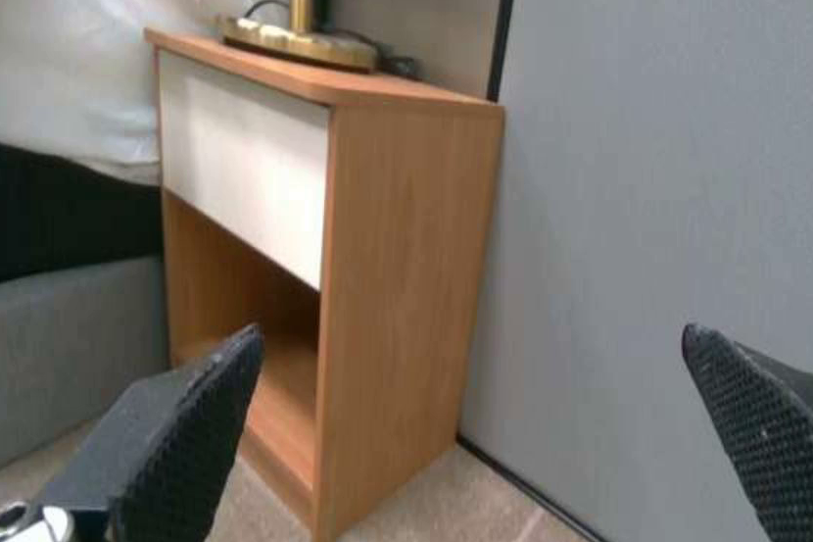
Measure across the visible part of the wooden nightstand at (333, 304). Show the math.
Real span ≈ 50.4 cm
Opposite edges: (166, 278), (474, 327)
Span in pixels = √((474 − 166)² + (327 − 278)²) = 312 px
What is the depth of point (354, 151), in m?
0.478
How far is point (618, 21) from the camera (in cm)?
54.2
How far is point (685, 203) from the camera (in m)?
0.536
